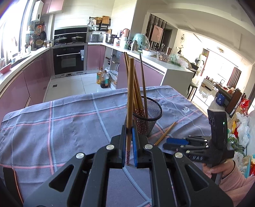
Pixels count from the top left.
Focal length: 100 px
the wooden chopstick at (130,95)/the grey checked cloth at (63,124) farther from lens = grey checked cloth
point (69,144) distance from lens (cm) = 20.1
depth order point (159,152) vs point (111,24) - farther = point (111,24)
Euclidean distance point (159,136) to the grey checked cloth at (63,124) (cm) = 29.3
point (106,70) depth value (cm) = 189.0
